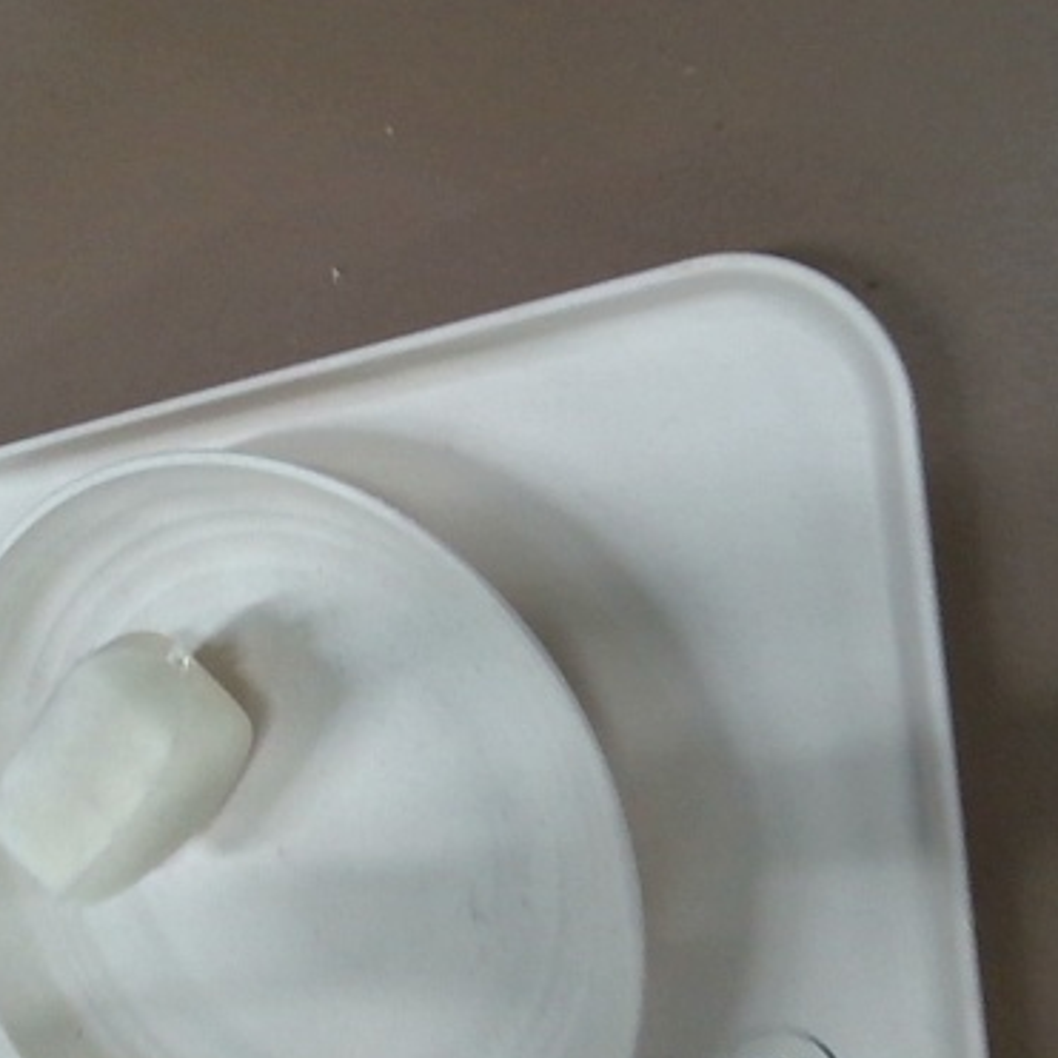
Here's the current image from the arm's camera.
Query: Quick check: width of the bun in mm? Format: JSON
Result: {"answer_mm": 61}
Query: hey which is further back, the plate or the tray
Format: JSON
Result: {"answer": "plate"}
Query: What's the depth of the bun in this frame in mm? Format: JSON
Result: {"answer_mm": 245}
